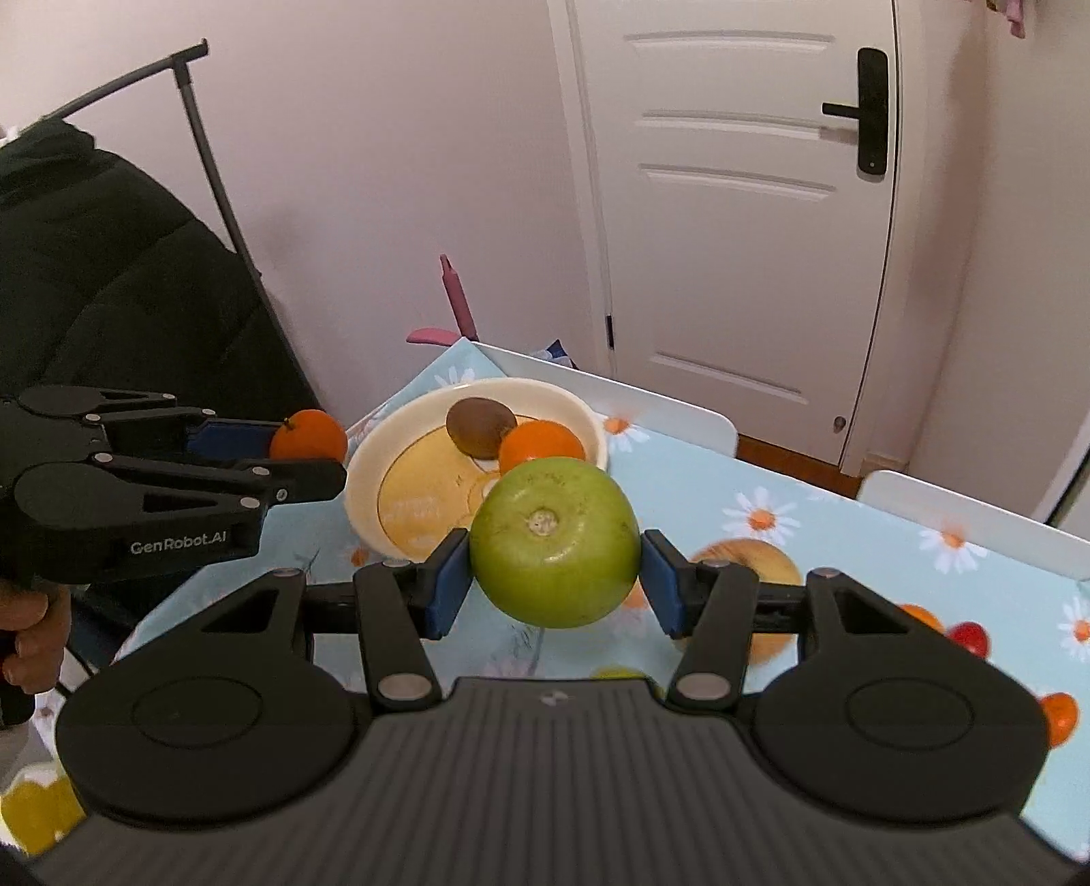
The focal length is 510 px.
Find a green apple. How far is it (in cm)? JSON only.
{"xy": [554, 536], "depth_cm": 12.1}
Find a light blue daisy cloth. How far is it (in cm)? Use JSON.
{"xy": [694, 493], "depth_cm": 35.8}
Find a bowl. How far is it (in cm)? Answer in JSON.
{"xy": [410, 487], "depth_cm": 39.5}
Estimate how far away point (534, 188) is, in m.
1.167
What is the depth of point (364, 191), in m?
0.809
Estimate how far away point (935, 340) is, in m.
0.918
